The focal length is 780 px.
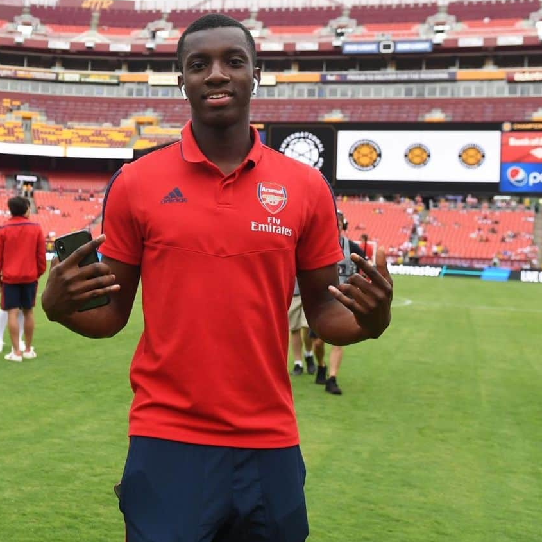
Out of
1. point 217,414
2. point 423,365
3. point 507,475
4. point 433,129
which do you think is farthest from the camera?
point 433,129

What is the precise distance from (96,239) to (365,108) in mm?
60244

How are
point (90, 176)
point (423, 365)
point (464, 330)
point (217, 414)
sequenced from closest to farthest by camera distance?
1. point (217, 414)
2. point (423, 365)
3. point (464, 330)
4. point (90, 176)

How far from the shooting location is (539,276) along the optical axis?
130 ft

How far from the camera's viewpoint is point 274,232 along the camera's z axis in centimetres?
236

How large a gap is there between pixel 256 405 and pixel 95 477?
142 inches

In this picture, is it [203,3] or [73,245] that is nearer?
[73,245]

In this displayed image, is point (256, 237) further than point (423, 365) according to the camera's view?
No

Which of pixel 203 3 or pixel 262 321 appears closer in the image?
pixel 262 321

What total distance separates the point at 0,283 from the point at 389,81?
53.4 m

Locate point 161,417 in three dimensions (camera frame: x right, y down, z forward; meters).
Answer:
(-0.32, 0.43, 2.26)

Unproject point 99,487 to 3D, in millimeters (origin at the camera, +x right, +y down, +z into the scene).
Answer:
(-1182, 1492, 5340)

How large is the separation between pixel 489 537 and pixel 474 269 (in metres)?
38.7

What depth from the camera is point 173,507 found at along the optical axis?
2200 millimetres

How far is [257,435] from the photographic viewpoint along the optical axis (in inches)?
89.7

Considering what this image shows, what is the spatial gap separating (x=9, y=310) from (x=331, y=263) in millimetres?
8675

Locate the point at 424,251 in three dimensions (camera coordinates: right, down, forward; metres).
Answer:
(9.24, -1.15, 47.07)

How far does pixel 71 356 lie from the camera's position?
1097 centimetres

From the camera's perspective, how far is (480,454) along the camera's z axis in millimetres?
6685

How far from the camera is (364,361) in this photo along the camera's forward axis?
11.9 m

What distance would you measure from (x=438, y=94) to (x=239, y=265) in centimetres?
6022

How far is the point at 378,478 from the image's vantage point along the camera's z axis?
5.84 m

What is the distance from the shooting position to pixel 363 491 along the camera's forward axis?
5.52m
